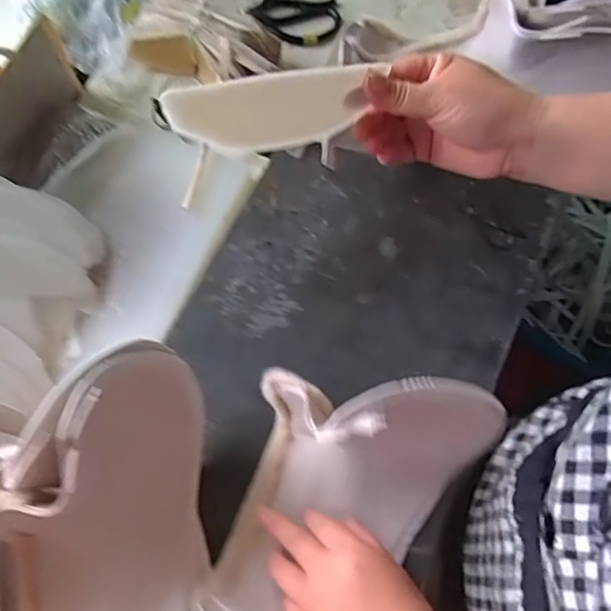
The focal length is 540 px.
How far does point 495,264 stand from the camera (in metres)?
0.54

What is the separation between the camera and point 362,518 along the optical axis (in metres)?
0.45

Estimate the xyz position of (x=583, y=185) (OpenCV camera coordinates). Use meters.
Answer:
(0.189, -0.081, 0.384)

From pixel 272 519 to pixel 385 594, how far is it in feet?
0.37

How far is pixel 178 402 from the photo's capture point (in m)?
0.46

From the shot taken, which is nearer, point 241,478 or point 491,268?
point 241,478

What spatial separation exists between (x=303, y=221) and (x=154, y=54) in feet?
0.89

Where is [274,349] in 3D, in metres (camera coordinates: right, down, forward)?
(-0.030, 0.042, 0.511)

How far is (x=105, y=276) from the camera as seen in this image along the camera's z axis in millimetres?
540

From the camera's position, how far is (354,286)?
1.741 feet

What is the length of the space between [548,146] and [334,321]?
235 millimetres

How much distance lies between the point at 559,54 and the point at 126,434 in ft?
1.66

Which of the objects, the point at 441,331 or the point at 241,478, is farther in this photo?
the point at 441,331

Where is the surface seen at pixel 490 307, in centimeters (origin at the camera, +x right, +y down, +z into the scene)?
(17.4, 0.2, 52.3)

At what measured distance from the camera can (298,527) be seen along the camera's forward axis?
1.342 feet

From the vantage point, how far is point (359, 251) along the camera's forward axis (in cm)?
54.5

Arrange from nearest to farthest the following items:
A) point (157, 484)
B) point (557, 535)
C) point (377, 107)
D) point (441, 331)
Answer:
point (557, 535) < point (377, 107) < point (157, 484) < point (441, 331)

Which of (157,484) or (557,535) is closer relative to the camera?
(557,535)

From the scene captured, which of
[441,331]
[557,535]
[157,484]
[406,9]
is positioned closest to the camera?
[557,535]

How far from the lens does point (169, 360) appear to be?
42.5 cm

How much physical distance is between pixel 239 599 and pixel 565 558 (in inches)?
9.43

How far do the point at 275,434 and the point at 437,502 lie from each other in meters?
0.15

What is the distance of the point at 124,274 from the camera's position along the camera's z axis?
547 millimetres
